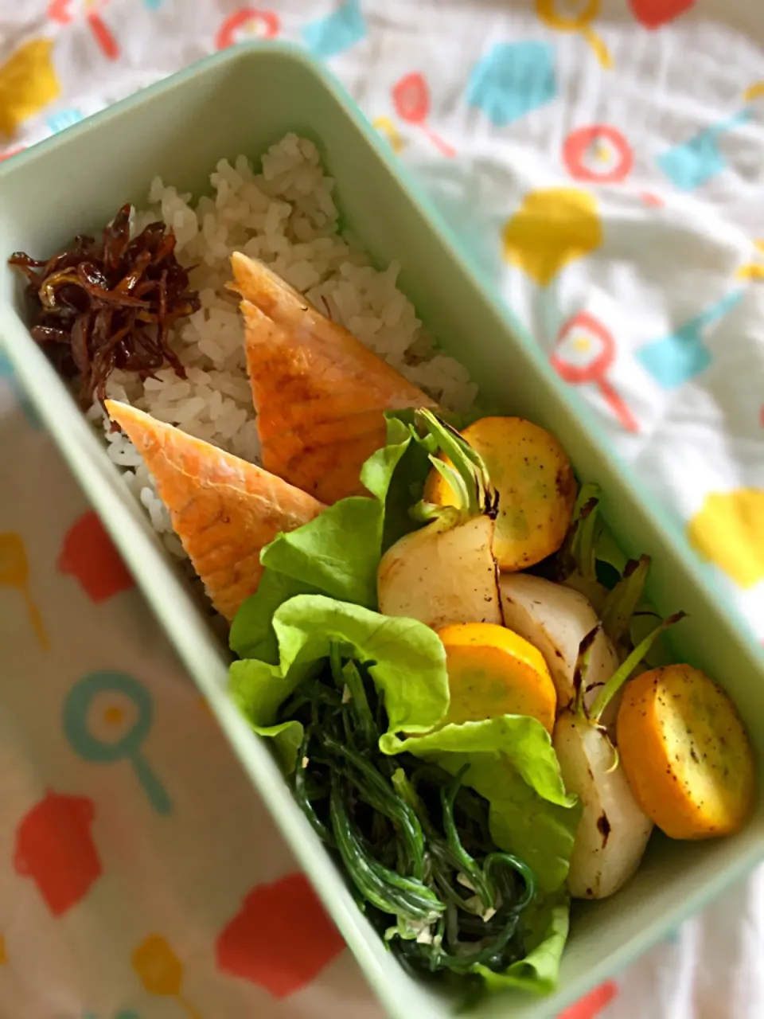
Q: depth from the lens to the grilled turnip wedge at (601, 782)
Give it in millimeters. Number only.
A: 350
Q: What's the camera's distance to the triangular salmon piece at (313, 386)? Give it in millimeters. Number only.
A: 399
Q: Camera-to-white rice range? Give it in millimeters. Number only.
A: 421
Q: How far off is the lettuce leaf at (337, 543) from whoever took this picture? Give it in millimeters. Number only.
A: 370
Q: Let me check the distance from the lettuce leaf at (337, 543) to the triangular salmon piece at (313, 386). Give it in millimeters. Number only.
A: 48
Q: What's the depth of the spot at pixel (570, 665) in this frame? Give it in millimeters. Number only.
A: 360
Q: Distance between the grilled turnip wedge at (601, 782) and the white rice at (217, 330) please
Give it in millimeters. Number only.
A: 156
